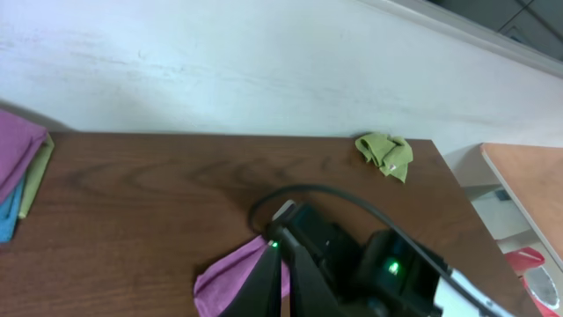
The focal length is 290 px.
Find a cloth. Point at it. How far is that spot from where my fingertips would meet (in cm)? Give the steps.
Where the fingertips would meet: at (281, 260), depth ≈ 9.5 cm
Cloth: at (385, 149), depth ≈ 81.5 cm
Ahead = object depth − fingertip depth = 81.5 − 9.5 = 72.0 cm
Right of the fingertips ≈ 29.1 cm
Down from the fingertips ≈ -6.1 cm
Distance = √(ahead² + right² + down²) = √(72.0² + 29.1² + (-6.1)²) = 77.9 cm
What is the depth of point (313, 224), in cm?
29.5
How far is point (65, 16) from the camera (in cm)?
38.8
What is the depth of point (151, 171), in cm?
53.5
